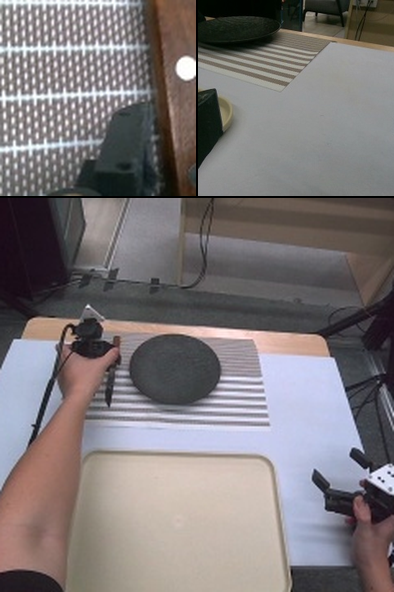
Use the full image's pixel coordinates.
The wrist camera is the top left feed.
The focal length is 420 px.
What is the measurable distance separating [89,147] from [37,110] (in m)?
0.016

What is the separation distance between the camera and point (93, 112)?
0.111 meters

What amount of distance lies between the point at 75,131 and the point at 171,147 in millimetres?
27

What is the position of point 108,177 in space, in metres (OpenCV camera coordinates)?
(0.002, 0.014, 0.070)

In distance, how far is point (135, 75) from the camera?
11.5 centimetres

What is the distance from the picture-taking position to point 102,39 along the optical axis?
0.116 m

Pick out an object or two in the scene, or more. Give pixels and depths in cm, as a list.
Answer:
- brown wooden handle (185, 83): 9.7 cm

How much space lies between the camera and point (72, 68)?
0.371 ft

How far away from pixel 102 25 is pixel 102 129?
29mm

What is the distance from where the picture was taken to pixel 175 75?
9.7cm

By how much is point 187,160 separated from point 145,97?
0.026 meters

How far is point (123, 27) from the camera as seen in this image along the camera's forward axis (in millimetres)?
118

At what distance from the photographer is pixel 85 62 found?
0.374 feet

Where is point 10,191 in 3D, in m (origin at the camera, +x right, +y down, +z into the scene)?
(-0.021, 0.023, 0.103)

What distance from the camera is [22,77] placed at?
111mm
